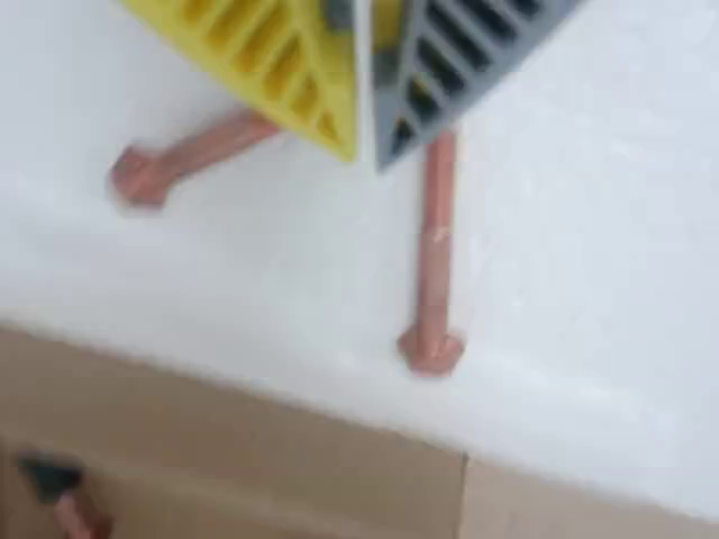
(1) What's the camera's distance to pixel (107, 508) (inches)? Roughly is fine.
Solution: 8
